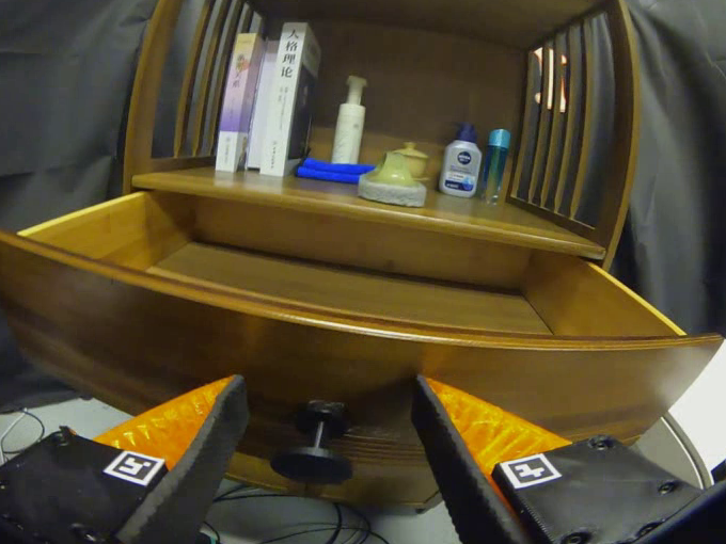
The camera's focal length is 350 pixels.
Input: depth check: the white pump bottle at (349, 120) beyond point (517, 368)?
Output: Yes
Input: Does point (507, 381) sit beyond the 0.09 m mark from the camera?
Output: Yes
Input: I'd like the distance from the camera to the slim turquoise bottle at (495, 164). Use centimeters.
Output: 52.8
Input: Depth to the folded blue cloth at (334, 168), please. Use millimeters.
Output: 471
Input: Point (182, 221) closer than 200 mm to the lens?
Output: No
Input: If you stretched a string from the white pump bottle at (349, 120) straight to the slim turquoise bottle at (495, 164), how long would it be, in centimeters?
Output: 25.4
